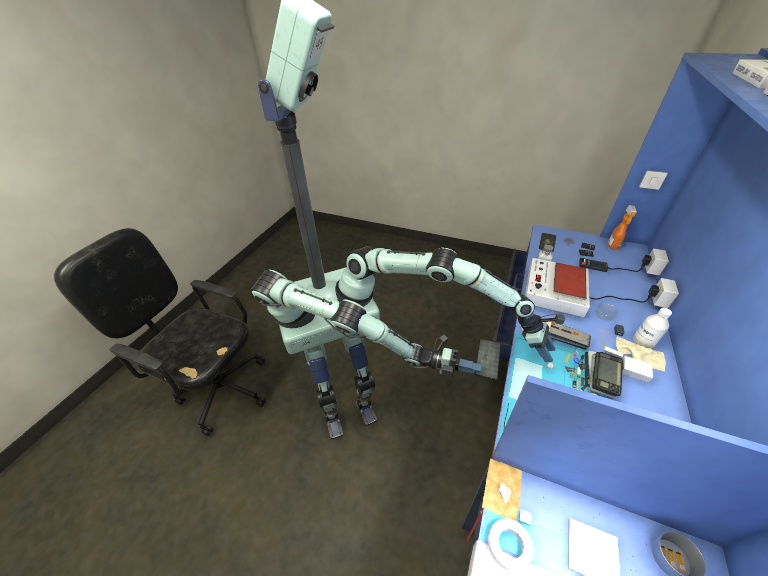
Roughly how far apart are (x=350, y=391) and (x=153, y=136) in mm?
1997

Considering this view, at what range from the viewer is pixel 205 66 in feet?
7.636

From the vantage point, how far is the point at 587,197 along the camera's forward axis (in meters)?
2.439

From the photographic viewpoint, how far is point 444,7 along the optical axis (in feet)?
6.787

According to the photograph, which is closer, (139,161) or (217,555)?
(217,555)

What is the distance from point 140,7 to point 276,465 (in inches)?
102.68

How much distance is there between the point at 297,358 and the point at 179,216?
1.317m

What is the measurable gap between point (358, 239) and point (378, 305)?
3.027ft

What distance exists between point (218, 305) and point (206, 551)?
1634 mm

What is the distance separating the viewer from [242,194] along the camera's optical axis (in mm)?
2909

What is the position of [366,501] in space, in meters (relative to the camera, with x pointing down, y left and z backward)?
(1.024, 0.084, -1.633)

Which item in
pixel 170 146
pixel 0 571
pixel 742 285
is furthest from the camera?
pixel 170 146

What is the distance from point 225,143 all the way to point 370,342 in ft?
6.203

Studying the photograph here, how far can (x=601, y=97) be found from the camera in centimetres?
205.3

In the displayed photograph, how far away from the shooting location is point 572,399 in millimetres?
714

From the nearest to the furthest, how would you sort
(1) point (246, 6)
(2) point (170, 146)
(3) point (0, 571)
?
(3) point (0, 571), (2) point (170, 146), (1) point (246, 6)

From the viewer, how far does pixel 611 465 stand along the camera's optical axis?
0.808m

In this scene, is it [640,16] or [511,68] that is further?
[511,68]

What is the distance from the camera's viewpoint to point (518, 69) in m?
2.122

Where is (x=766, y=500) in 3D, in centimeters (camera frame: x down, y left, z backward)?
(42.6, -76.7, -68.3)

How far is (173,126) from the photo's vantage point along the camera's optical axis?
2220 mm

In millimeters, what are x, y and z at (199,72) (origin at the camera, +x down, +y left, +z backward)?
(-1454, 1245, -2298)

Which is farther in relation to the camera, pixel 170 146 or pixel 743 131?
pixel 170 146
